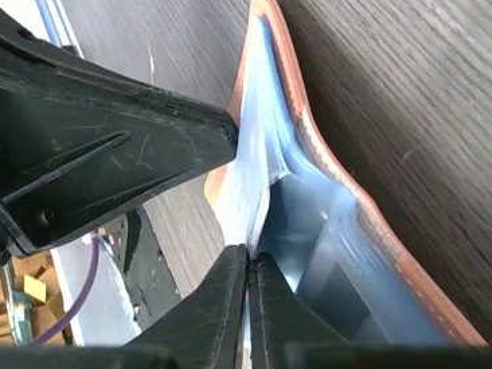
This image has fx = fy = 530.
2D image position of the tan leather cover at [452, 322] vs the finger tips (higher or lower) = lower
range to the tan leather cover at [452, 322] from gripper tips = 60 millimetres
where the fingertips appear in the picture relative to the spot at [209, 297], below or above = above
